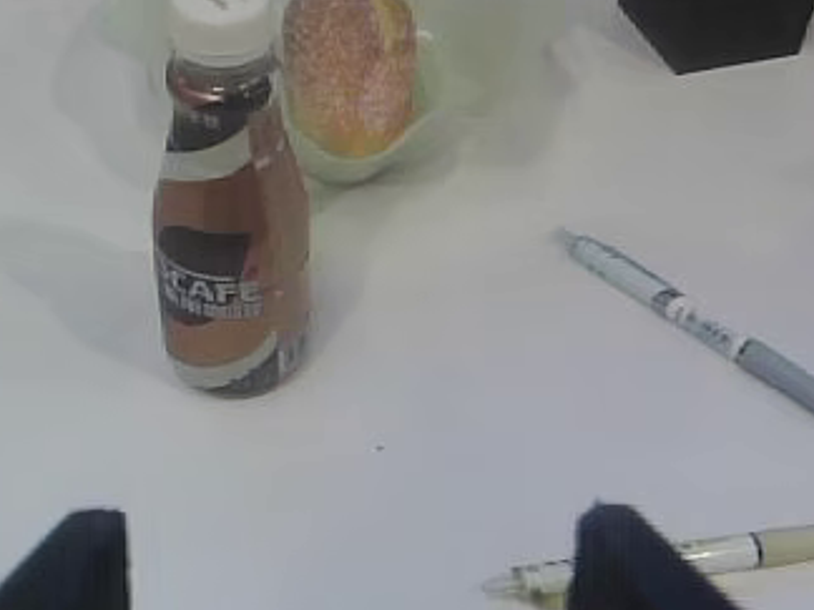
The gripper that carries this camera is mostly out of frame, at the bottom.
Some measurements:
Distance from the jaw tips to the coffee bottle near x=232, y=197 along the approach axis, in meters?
That'd be 0.291 m.
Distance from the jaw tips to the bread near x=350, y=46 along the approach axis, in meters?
That'd be 0.445 m.
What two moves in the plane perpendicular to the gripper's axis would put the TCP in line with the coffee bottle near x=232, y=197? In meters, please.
Move 0.036 m left and 0.052 m down.
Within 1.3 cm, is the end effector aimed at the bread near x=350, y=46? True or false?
False
